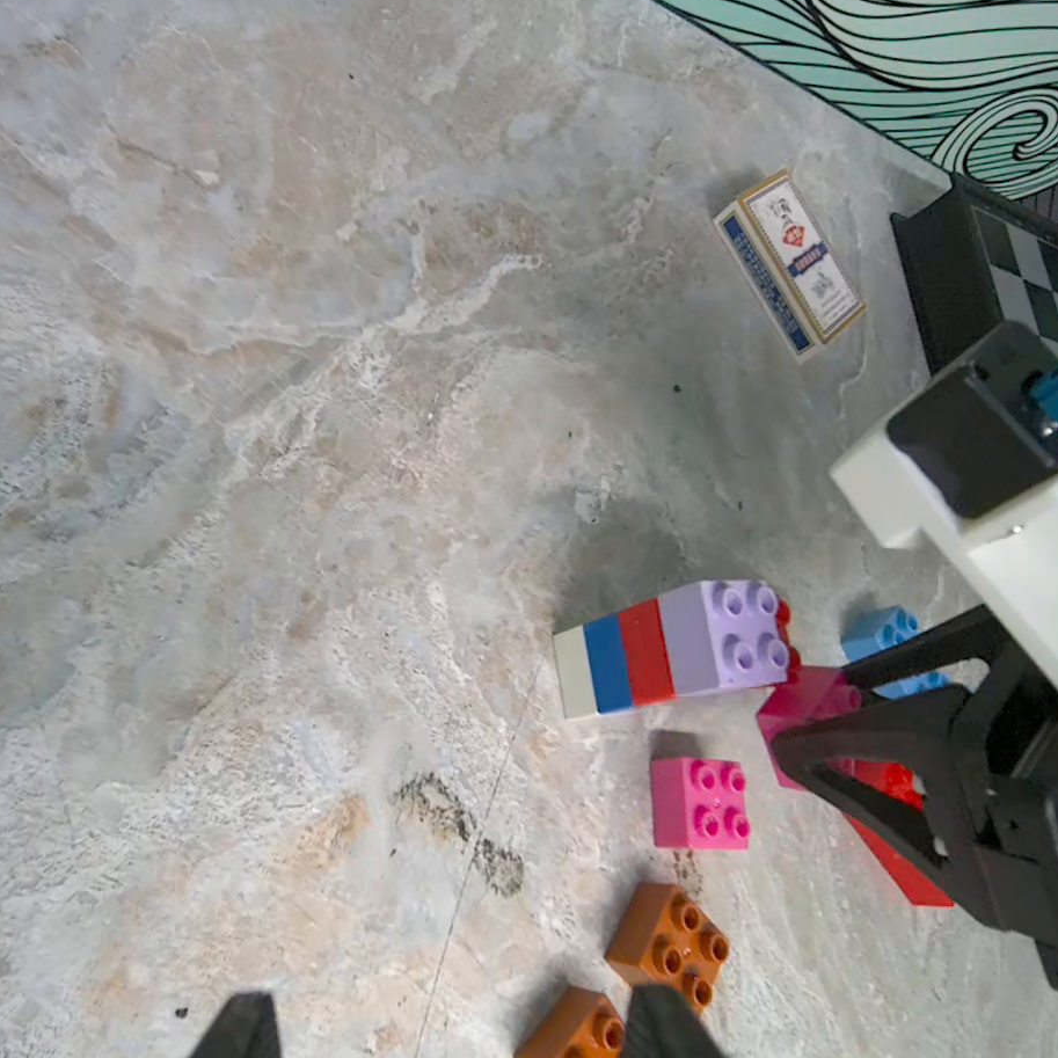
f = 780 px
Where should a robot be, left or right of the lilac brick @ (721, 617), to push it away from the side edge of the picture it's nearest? right
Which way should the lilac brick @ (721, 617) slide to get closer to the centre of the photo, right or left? left
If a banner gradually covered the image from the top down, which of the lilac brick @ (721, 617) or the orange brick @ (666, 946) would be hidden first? the lilac brick
